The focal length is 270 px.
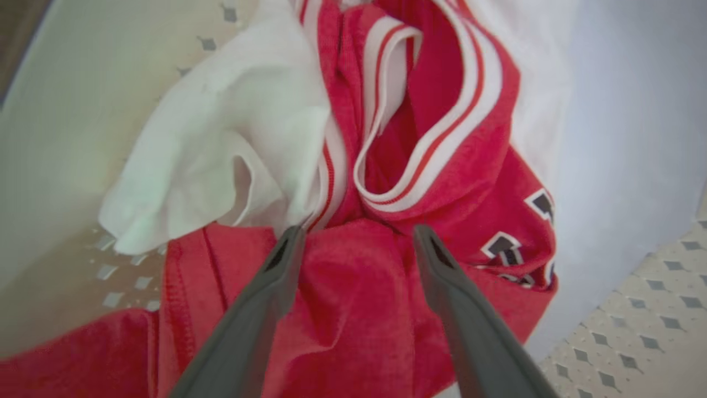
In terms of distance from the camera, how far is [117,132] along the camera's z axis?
3.79 inches

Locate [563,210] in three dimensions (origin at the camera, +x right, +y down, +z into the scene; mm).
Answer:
(107, 0, 136)

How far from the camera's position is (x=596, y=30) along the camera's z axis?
0.401 feet

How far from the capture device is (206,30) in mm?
99

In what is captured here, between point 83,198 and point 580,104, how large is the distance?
21.9 centimetres

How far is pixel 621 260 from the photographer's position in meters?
0.133

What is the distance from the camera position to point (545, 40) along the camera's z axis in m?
0.118

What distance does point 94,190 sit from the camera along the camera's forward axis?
0.099m

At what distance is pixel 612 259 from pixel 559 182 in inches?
1.95

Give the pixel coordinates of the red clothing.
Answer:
(353, 309)

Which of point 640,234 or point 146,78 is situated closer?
point 146,78

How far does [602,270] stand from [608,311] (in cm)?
2.2

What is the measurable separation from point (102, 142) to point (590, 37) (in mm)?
215

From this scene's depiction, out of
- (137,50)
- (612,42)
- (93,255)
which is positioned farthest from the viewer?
(612,42)

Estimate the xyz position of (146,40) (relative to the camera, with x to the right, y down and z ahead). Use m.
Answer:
(-0.070, -0.057, 0.086)

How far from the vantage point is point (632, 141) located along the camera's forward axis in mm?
134

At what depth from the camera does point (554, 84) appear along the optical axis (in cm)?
12.1

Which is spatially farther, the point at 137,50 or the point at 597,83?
the point at 597,83
